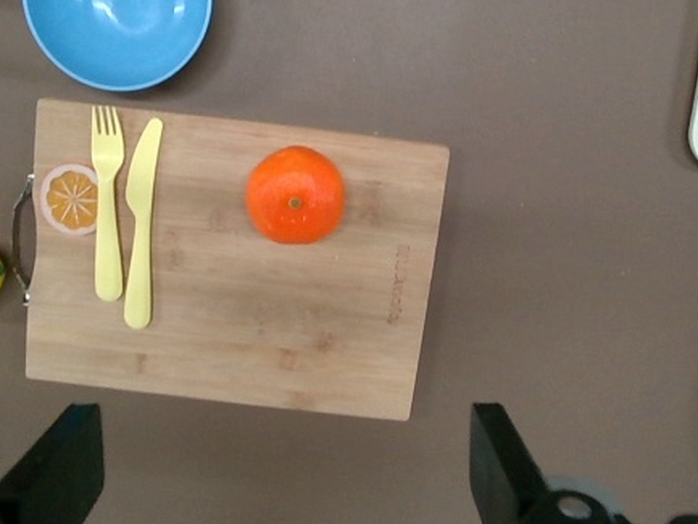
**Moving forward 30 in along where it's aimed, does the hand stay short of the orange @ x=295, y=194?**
no

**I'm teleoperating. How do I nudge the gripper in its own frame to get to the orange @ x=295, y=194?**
0.5 in to the left, 1.1 in up and 11.3 in forward

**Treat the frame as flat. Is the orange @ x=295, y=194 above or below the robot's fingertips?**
above

